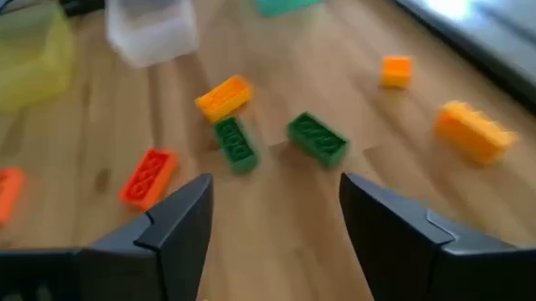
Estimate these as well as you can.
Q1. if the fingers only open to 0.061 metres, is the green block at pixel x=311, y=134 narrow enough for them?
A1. yes

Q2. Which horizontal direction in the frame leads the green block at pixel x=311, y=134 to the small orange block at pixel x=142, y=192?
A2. left

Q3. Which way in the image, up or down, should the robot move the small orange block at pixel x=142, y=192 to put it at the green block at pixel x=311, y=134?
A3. up

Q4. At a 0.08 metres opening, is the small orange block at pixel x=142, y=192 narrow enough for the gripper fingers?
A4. yes

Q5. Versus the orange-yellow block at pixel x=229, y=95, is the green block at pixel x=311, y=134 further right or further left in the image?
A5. right

